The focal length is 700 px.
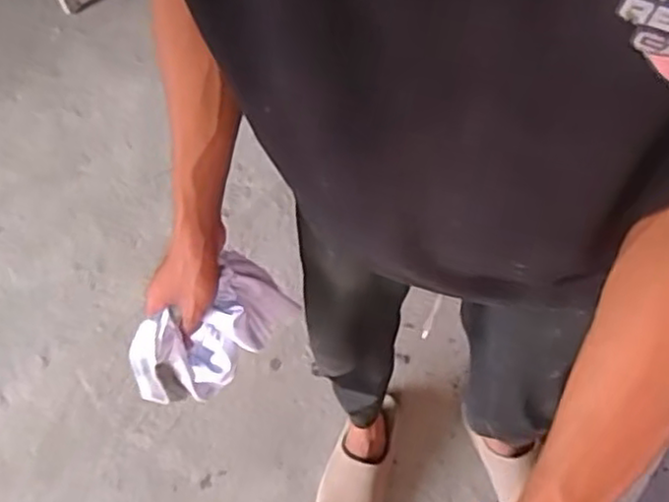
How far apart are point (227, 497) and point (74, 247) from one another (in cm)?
71.4

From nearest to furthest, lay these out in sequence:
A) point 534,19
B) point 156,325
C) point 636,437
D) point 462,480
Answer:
point 534,19 → point 636,437 → point 156,325 → point 462,480

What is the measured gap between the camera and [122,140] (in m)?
1.850

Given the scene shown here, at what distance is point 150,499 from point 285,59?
115.4 cm

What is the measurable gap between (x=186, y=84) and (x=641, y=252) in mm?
333

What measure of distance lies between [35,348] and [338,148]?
4.131 ft

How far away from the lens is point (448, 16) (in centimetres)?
29.3

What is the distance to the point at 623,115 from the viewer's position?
0.301 m

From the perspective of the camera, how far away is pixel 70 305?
61.18 inches

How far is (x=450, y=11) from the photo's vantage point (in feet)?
0.953

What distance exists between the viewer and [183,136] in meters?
0.557

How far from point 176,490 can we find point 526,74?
118.5cm

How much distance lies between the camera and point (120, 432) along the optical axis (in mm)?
1386

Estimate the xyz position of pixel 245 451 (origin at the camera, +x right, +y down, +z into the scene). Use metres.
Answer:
(-0.173, 0.389, 1.362)

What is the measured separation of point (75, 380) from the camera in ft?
4.723

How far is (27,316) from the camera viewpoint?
5.051 ft

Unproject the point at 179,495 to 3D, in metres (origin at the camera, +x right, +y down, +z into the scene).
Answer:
(-0.287, 0.453, 1.298)

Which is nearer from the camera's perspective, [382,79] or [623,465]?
[382,79]

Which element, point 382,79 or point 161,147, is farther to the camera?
point 161,147

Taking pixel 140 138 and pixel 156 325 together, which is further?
pixel 140 138

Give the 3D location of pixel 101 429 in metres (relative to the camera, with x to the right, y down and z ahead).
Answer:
(-0.461, 0.354, 1.388)

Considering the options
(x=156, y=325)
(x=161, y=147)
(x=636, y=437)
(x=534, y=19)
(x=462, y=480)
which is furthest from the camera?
(x=161, y=147)

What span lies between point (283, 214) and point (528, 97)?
141.5cm
